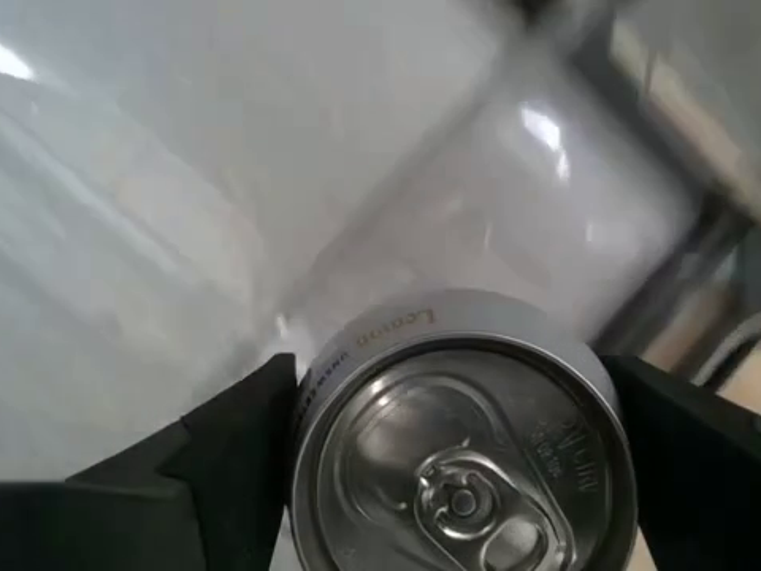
Question: how far to the can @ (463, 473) from the fingertips
A: 26 millimetres
B: 56 millimetres
C: 81 millimetres
D: 38 millimetres
Answer: A: 26 millimetres

